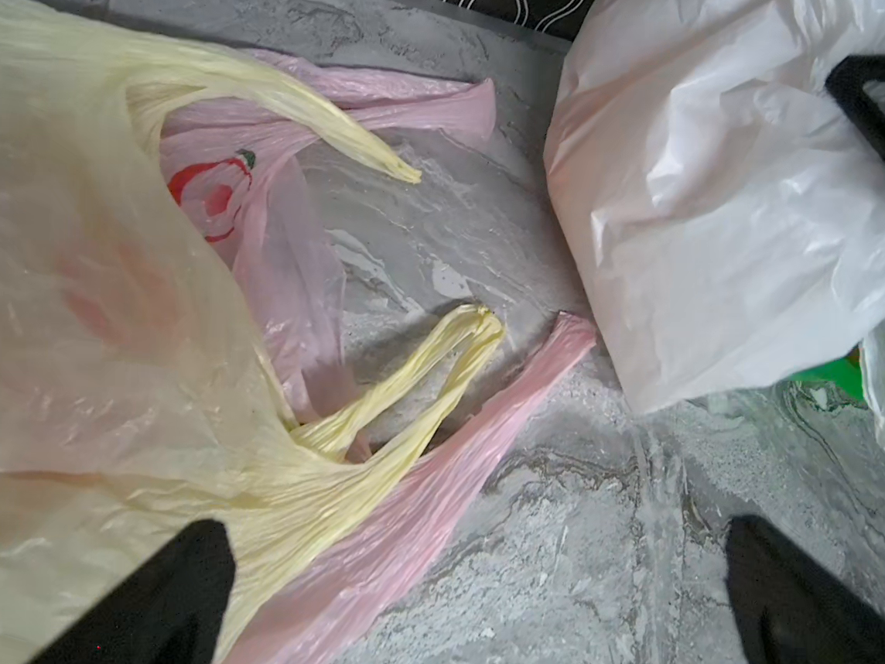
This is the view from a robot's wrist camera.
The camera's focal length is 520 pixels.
### Left/right offset of the yellowish bag at <19, 399> with respect to the end effector in centimeters? Use signs: + is right.
-15.9

### How much further along its pointing direction must the tool tip go to reach the level of the yellowish bag at <19, 399> in centimeters?
7.6

